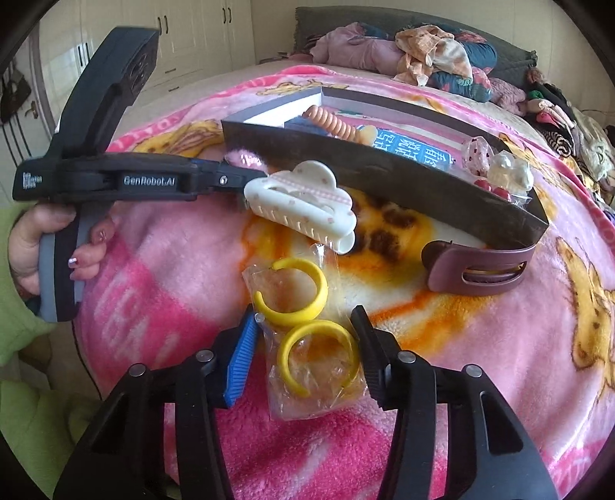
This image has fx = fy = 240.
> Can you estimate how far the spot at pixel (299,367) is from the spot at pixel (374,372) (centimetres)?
Around 3.9 cm, point to point.
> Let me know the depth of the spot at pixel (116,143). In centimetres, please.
I'd say 28.7 cm.
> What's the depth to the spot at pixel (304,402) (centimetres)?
8.9 cm or so.
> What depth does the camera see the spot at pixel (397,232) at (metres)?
It's 0.149 m away.
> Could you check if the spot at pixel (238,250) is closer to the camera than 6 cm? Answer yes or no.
no
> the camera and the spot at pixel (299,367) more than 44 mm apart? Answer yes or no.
yes
